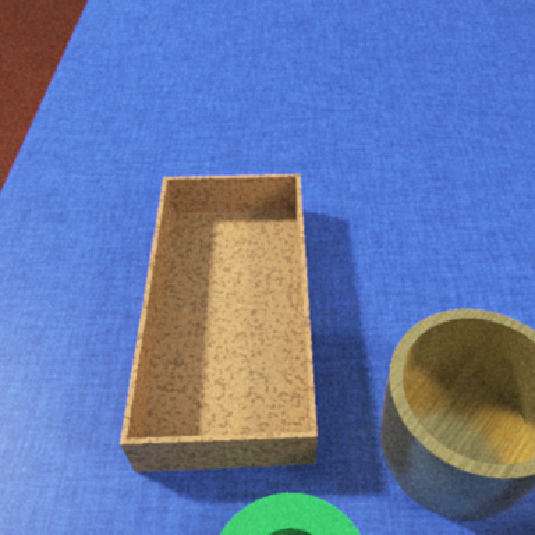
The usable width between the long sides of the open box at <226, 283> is 7.0 cm.
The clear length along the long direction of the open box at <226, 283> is 14.8 cm.
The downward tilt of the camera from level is 49 deg.
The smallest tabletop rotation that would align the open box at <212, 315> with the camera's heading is 2 deg.
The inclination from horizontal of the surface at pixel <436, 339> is 90 deg.
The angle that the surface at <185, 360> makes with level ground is 0 deg.
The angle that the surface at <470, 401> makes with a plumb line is 90 deg.
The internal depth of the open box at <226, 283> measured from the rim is 2.5 cm.
